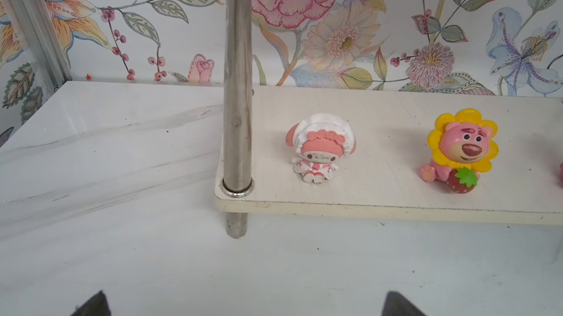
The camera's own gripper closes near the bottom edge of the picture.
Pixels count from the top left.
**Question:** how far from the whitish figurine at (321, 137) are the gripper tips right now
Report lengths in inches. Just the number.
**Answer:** 6.2

